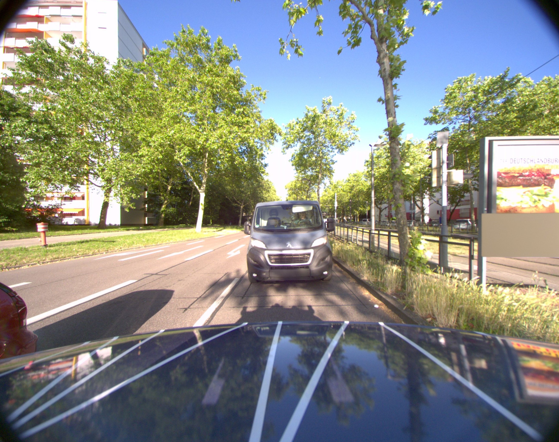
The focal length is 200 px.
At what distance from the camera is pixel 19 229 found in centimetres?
1402

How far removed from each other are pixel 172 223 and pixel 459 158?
4192cm

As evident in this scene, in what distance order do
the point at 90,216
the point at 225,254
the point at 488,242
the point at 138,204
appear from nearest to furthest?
1. the point at 488,242
2. the point at 225,254
3. the point at 90,216
4. the point at 138,204

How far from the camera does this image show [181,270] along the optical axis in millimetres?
7255

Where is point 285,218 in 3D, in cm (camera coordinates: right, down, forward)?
(16, -14, 628)

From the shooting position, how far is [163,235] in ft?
58.3

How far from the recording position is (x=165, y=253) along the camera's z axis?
440 inches

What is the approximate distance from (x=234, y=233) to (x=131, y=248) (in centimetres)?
1553

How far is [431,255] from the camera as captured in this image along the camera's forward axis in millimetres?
8098

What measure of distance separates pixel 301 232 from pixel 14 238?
19.2 meters

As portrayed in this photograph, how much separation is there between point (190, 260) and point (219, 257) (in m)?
1.30

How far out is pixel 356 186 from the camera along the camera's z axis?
41.3 meters

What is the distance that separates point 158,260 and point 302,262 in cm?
795

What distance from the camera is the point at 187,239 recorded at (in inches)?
685

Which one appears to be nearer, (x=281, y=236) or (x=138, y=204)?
(x=281, y=236)

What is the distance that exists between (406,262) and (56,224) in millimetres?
27823

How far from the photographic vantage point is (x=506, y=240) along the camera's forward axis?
124 inches

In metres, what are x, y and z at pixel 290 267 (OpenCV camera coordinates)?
(0.21, 0.95, 4.22)

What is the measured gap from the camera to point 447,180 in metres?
5.46

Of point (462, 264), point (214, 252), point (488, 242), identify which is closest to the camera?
point (488, 242)

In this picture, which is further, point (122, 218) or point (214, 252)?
point (122, 218)

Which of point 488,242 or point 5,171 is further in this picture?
point 5,171

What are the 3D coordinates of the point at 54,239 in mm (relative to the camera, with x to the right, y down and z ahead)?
(-15624, 1136, 13575)
